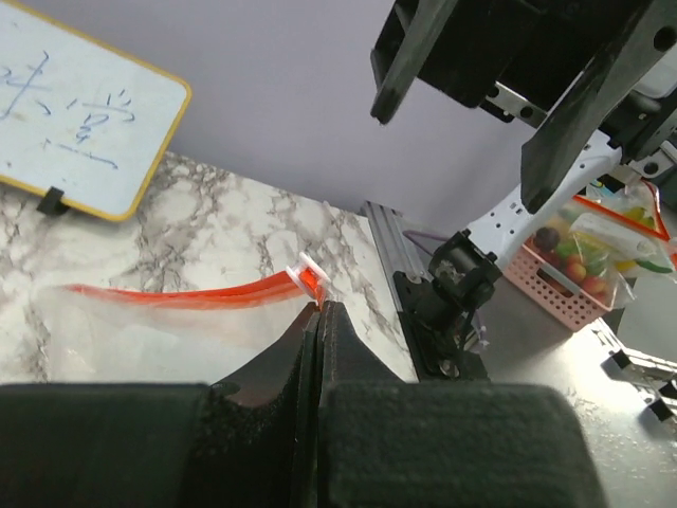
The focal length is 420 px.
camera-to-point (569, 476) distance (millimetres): 29
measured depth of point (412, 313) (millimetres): 615
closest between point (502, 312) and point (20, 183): point (20, 183)
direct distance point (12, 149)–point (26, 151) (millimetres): 13
